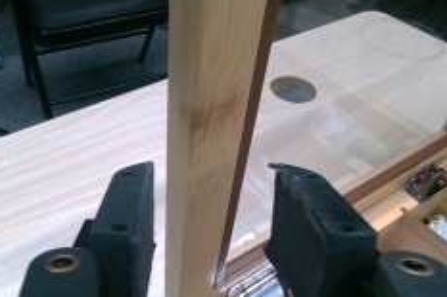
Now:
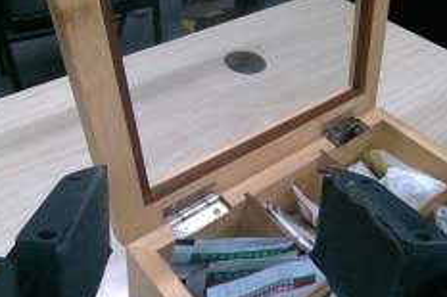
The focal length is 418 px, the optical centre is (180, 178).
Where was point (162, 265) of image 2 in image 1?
out of view
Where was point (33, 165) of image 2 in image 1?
[66, 205]
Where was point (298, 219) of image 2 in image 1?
hidden
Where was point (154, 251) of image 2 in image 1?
out of view
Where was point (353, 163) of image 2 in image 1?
[434, 219]
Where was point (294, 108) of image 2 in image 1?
[373, 158]
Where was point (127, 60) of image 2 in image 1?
hidden
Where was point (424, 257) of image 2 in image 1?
on the gripper
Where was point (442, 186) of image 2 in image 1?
out of view
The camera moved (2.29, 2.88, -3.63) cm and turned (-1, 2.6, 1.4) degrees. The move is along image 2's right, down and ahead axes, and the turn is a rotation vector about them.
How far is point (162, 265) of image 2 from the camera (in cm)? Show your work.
Match in image 1: out of view, so can't triangulate
Depth: about 21.6 cm
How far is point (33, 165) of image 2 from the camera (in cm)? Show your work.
Match in image 1: (66, 205)
Lens distortion: small
Without the rotation = (66, 205) rotated by (1, -2.6, -1.4) degrees = (46, 201)
Shift in y = 201 - 165 = 36 px
Pixels from centre = 201 - 178 = 23 px
Depth = (focal length * move down - pixels from centre * move ahead) / shift = (418 * 2.88 - 23 * (-3.63)) / 36 = (1203.84 - (-83.49)) / 36 = 1287.33 / 36 = 35.8 cm
